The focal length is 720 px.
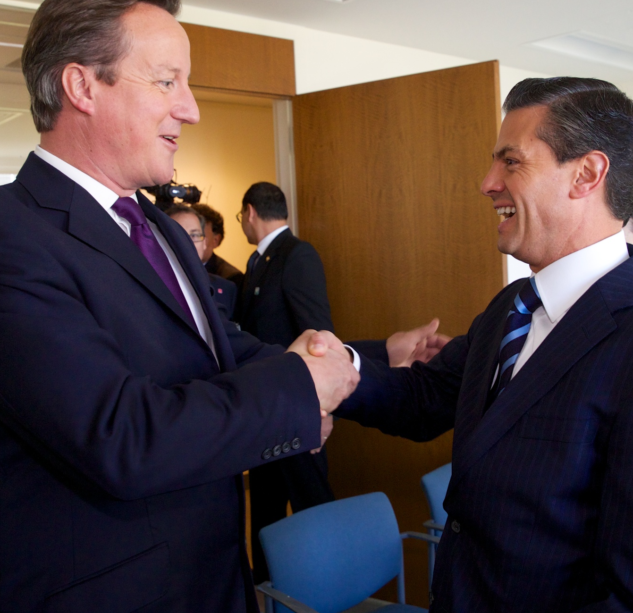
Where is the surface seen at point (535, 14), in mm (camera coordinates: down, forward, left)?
(-2109, 5260, -1583)

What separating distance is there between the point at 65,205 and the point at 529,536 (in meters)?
0.93

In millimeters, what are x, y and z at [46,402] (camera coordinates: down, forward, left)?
(138, 1035, 386)

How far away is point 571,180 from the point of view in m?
1.36

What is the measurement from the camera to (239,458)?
1.13 m

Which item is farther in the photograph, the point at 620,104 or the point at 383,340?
the point at 383,340

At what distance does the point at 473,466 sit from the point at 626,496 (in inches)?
10.7

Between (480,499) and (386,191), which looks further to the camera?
(386,191)

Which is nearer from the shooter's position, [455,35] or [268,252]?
[268,252]

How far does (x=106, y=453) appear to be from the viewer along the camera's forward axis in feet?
3.38

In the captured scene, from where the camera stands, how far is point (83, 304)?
1.13 meters

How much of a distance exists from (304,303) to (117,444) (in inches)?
106

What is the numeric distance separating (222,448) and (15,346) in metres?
0.33

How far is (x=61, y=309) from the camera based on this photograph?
1071mm

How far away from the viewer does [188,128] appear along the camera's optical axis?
7143 mm

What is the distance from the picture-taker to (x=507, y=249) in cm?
148

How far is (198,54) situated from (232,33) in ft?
1.03

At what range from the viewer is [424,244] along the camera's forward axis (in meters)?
3.71

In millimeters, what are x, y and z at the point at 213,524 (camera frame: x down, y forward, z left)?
(389, 1279, 185)

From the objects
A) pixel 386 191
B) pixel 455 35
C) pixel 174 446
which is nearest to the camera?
pixel 174 446

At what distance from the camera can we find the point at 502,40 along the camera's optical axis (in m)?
5.98

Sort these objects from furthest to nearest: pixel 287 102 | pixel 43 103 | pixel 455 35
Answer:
1. pixel 455 35
2. pixel 287 102
3. pixel 43 103

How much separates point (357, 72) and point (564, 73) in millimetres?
3086
